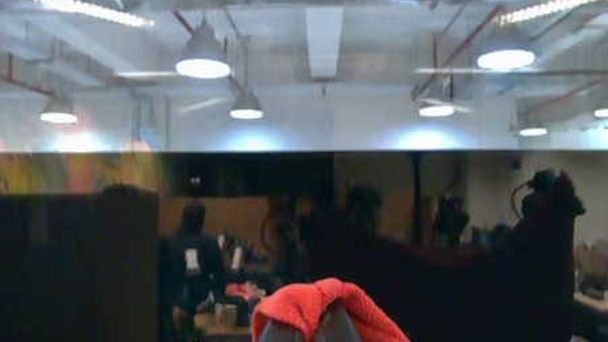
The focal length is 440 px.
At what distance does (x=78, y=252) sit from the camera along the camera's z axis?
96.4 centimetres

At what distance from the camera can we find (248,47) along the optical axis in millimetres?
1968

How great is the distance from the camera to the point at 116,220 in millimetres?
1134

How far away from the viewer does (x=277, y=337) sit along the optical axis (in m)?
0.07

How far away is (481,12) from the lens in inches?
74.38

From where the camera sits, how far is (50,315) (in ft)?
2.85

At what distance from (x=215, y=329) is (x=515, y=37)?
2091 millimetres

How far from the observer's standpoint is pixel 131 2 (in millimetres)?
1794

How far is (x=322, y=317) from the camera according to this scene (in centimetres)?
7.9

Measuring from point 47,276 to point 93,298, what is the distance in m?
0.18

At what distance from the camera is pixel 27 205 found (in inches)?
32.28

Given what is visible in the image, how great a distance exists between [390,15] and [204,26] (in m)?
0.83

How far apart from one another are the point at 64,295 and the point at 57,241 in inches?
4.49

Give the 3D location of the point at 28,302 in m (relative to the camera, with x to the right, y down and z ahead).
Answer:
(-0.505, 0.241, 0.814)

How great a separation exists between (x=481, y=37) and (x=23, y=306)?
6.244 ft

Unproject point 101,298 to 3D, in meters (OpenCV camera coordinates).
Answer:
(-0.480, 0.303, 1.054)

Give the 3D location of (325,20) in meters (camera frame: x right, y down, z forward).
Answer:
(0.095, -0.655, 1.886)
